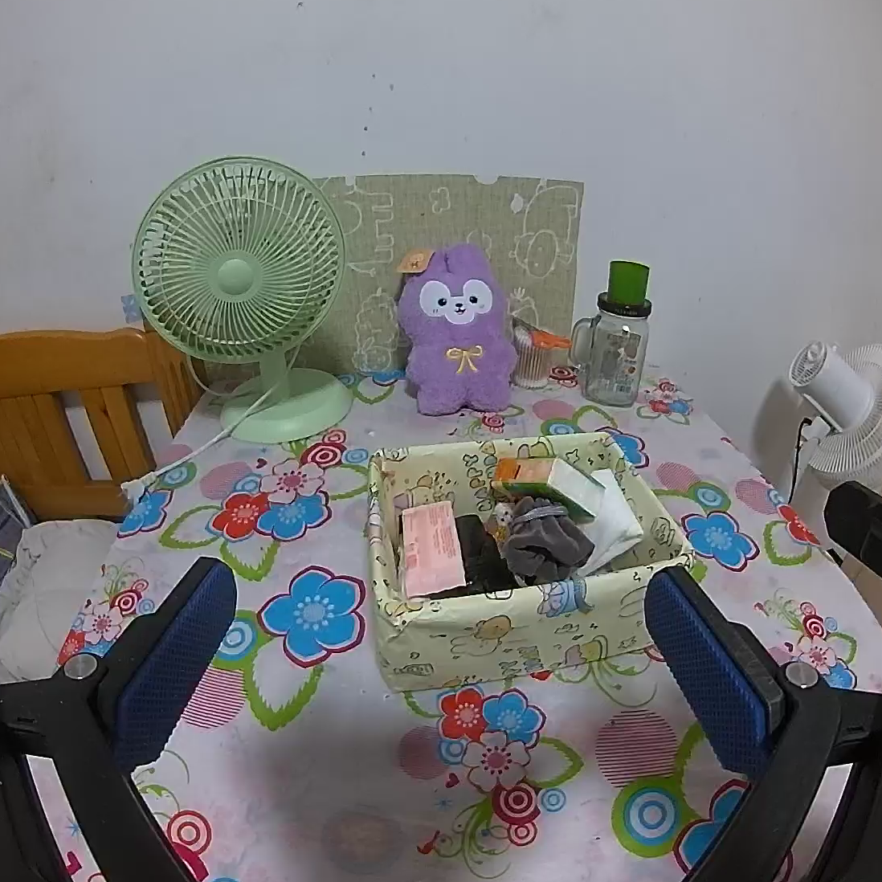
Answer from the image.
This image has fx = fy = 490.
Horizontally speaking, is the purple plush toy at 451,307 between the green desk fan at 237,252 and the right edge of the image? Yes
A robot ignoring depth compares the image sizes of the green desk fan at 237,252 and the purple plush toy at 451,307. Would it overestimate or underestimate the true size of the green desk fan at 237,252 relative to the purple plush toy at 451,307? Overestimate
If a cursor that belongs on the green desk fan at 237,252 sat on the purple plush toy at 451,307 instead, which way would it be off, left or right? Right
